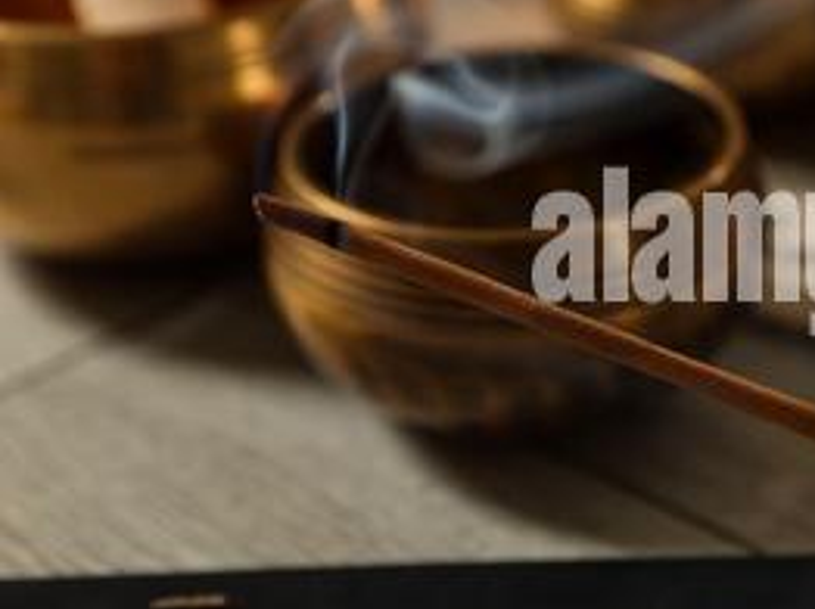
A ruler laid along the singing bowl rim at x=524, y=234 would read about 9.4 centimeters.
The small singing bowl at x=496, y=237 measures 9.8 centimeters across.
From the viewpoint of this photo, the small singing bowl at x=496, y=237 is 56.5 centimeters away.
